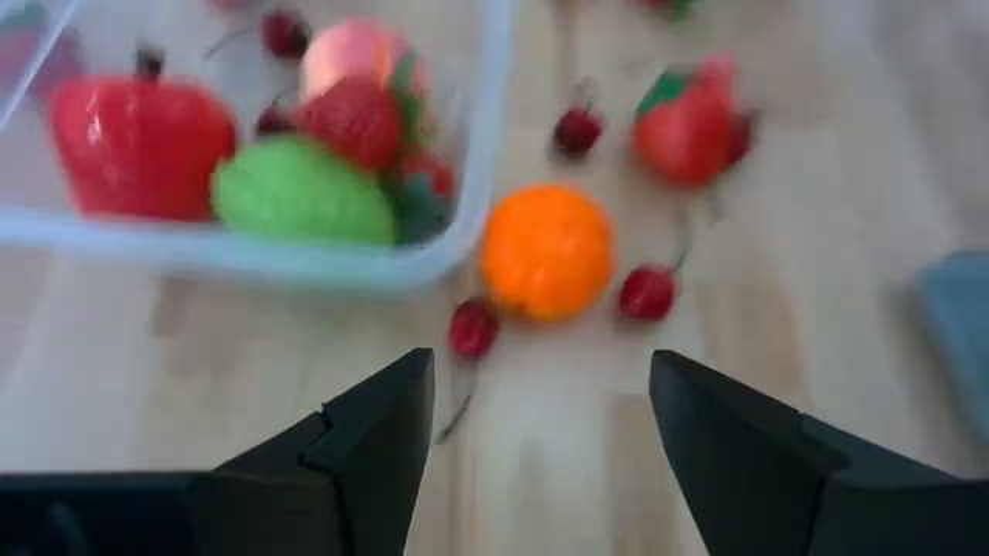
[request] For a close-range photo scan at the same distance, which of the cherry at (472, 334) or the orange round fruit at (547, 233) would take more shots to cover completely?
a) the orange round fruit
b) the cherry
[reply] a
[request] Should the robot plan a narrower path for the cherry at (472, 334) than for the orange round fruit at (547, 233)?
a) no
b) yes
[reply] b
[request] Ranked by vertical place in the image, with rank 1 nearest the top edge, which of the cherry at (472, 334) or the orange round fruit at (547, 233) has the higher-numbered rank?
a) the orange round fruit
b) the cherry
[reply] b
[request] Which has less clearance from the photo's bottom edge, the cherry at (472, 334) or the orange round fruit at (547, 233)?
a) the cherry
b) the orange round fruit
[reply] a
